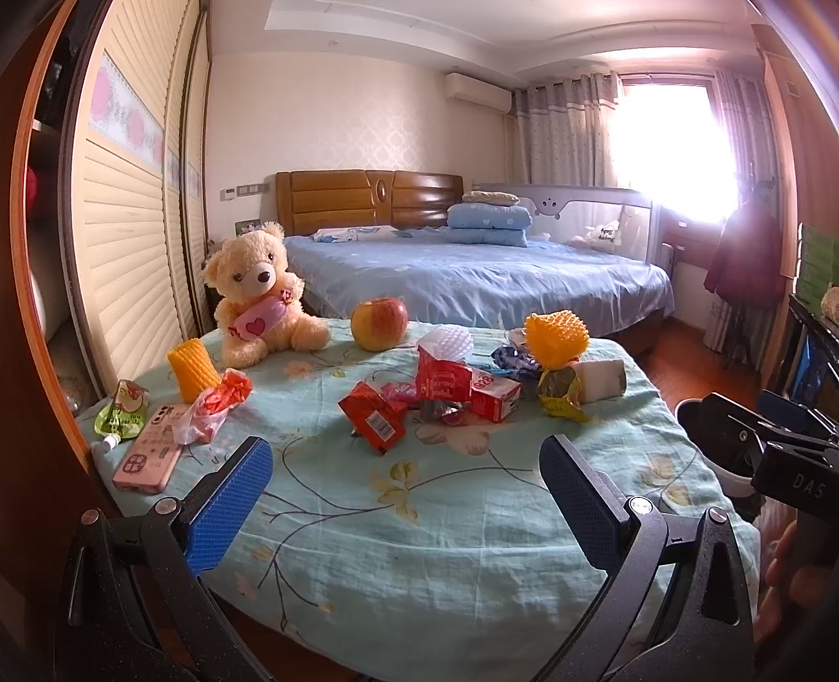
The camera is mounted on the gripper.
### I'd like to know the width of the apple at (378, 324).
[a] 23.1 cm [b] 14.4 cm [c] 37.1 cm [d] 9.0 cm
[d] 9.0 cm

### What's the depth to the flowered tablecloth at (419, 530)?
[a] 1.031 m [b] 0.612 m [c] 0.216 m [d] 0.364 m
[c] 0.216 m

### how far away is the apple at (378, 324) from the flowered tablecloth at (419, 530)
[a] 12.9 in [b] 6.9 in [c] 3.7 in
[a] 12.9 in

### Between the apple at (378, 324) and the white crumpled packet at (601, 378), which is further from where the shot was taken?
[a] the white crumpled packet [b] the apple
[b] the apple

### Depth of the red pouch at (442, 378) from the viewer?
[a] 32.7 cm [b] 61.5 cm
[a] 32.7 cm

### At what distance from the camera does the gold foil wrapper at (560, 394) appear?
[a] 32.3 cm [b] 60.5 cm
[a] 32.3 cm

